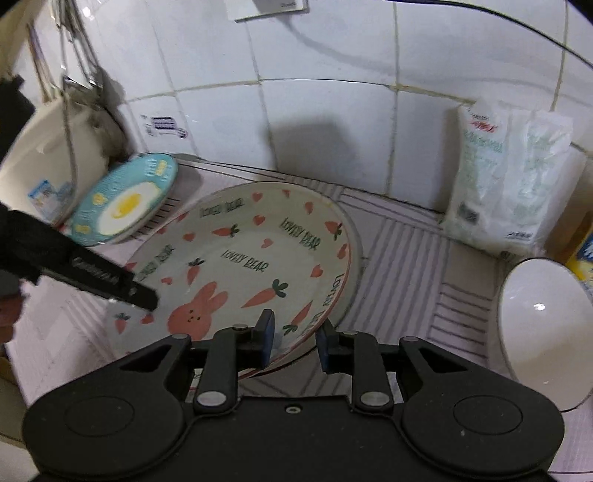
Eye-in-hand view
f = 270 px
depth of the spot at (150, 68) ... 30 cm
the spot at (262, 49) camera distance ... 24 cm
farther item, the spot at (309, 160) vs the spot at (506, 165) ... the spot at (309, 160)
d(the spot at (97, 243), the spot at (506, 165)) ... 47 cm
proximity winner the spot at (421, 75) vs the spot at (97, 243) ... the spot at (421, 75)
